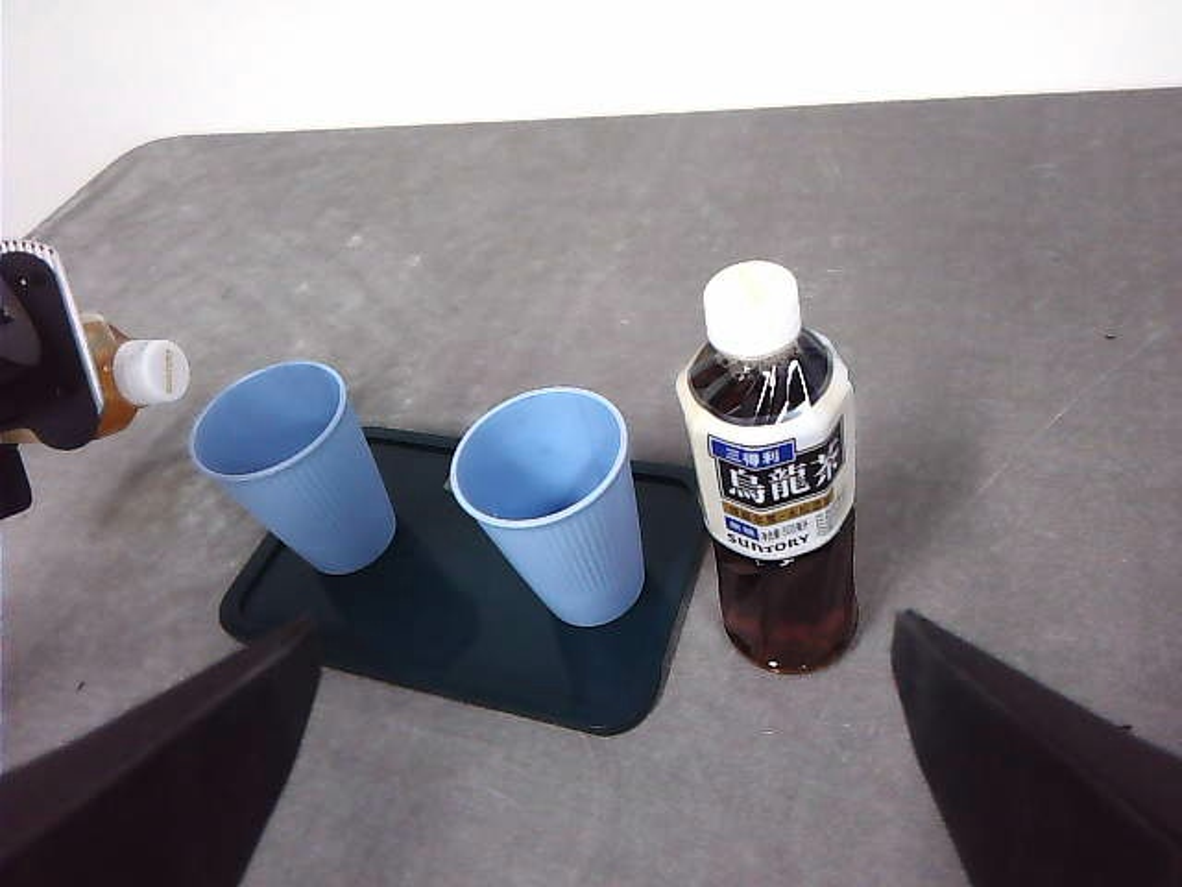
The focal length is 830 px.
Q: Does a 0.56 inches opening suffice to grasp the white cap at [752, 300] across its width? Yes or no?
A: no
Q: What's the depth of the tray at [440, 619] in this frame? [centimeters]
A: 45.1 centimeters
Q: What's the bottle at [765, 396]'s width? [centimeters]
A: 5.7 centimeters
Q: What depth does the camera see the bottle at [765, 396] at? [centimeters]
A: 27.8 centimeters
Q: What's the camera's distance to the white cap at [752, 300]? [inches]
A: 10.6 inches
